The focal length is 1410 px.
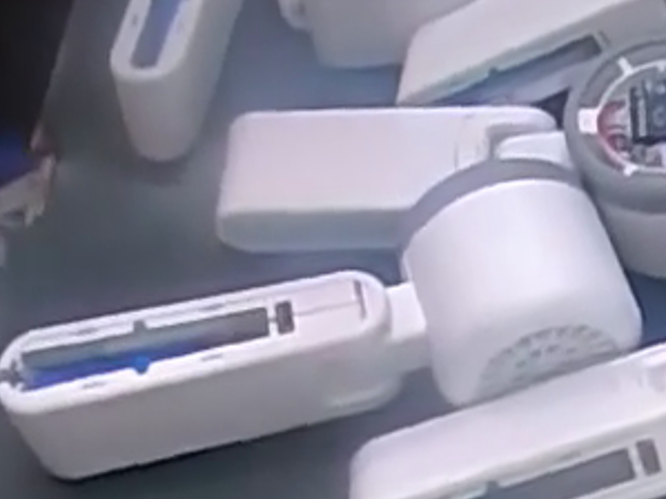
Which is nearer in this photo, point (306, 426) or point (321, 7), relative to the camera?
point (306, 426)

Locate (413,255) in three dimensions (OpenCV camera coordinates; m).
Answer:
(0.023, 0.002, 0.397)

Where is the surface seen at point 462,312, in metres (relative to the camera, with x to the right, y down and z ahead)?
(0.036, 0.018, 0.389)

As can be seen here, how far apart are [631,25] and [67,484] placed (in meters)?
0.21

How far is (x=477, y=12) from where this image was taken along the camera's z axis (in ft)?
1.46

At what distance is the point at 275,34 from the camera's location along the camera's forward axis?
50.7 centimetres

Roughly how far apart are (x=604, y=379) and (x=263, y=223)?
0.388 feet

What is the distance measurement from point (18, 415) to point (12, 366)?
0.01m

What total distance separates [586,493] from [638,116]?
0.366ft

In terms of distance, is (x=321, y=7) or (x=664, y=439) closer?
(x=664, y=439)

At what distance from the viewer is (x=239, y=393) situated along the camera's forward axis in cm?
38.0

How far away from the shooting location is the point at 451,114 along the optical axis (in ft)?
1.42

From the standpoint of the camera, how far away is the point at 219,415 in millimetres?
387

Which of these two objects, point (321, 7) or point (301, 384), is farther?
point (321, 7)

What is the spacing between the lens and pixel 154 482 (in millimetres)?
402

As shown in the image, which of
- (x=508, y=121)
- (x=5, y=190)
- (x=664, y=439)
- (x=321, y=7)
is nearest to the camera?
(x=664, y=439)

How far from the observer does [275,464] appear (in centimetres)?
39.9

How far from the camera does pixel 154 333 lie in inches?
15.28

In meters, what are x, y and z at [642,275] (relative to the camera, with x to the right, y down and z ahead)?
(0.093, 0.008, 0.419)

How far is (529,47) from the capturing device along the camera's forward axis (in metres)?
0.42

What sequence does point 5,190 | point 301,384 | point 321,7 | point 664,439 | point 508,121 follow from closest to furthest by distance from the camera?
point 664,439
point 301,384
point 508,121
point 321,7
point 5,190

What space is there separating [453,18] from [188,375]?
150mm
